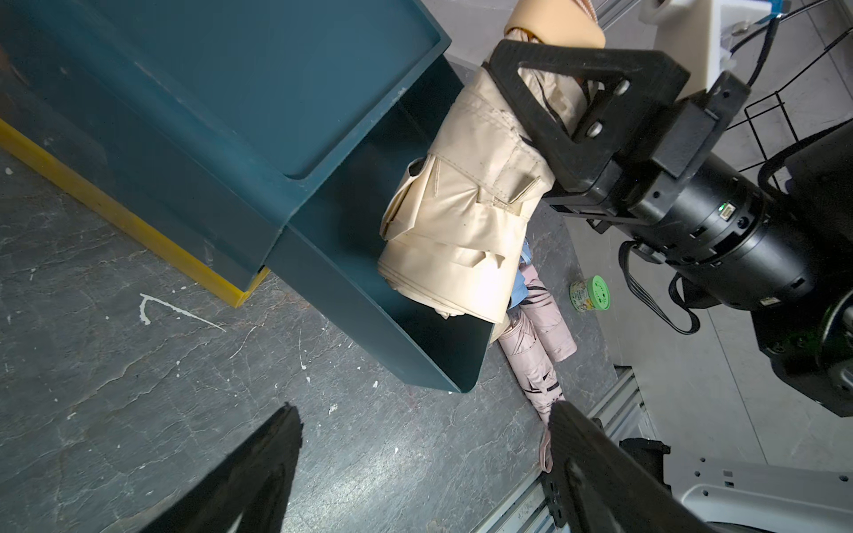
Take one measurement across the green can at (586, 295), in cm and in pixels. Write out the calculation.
True span ≈ 7.9 cm
Edges: (571, 300), (608, 290)
Span in the image = √((608 - 571)² + (300 - 290)²) = 38 px
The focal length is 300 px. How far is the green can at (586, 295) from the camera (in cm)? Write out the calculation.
Distance from the camera = focal length × true span / span in the image = 300 × 7.9 / 38 = 62.4 cm
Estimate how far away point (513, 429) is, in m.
0.452
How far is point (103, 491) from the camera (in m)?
0.213
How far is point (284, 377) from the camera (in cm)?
29.5
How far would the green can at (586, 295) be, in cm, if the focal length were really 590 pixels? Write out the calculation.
Distance from the camera = focal length × true span / span in the image = 590 × 7.9 / 38 = 122.7 cm
